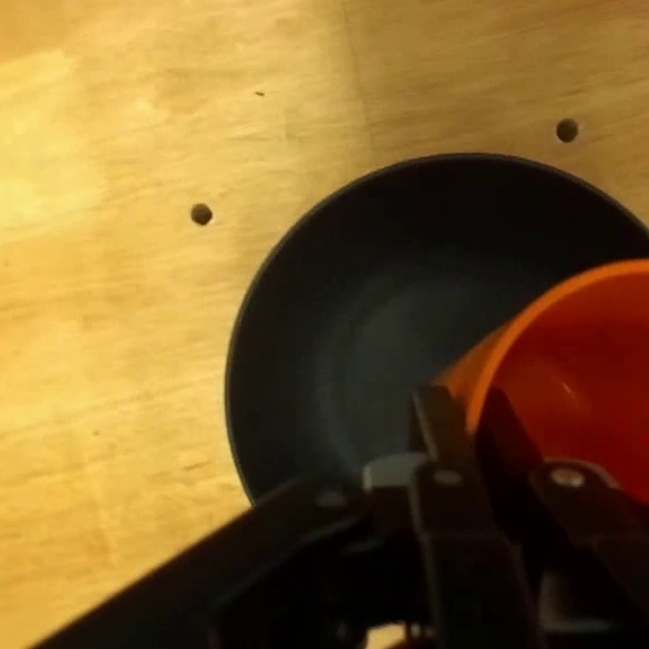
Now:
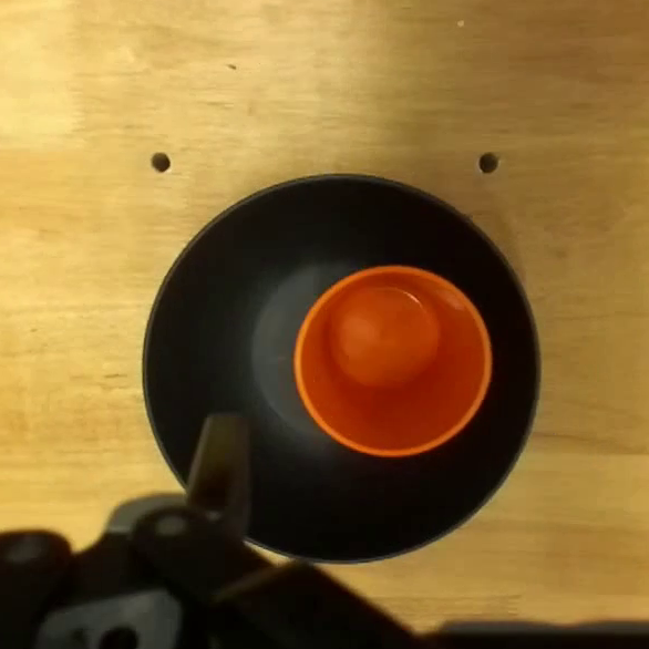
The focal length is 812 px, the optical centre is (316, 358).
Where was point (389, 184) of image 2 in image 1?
[470, 157]
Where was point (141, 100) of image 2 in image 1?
[168, 153]
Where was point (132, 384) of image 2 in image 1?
[217, 472]
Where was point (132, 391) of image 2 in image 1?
[219, 479]
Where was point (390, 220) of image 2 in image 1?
[477, 208]
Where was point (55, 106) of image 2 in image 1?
[78, 181]
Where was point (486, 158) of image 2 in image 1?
[564, 126]
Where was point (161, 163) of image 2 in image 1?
[201, 215]
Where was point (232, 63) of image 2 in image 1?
[259, 91]
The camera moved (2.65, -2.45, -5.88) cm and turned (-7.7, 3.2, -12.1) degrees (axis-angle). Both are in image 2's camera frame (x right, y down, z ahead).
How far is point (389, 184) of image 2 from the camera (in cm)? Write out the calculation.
Same point in image 1: (470, 157)
Lens distortion: small
With the camera's turn undone = (470, 157) rotated by (7.7, -3.2, 12.1) degrees = (480, 74)
Parallax in y = 74 - 184 = -110 px
Pixels from centre = 74 - 358 = -284 px
Depth = (focal length * move down - pixels from centre * move ahead) / parallax = (812 * (-2.45) - (-284) * (-5.88)) / (-110) = (-1989.4 - 1669.92) / (-110) = -3659.32 / (-110) = 33.3 cm
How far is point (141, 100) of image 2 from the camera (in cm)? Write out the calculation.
Same point in image 1: (168, 153)
Lens distortion: small
With the camera's turn undone = (168, 153) rotated by (7.7, -3.2, 12.1) degrees = (174, -4)
Parallax in y = -4 - 100 = -104 px
Pixels from centre = -4 - 358 = -362 px
Depth = (focal length * move down - pixels from centre * move ahead) / parallax = (812 * (-2.45) - (-362) * (-5.88)) / (-104) = (-1989.4 - 2128.56) / (-104) = -4117.96 / (-104) = 39.6 cm
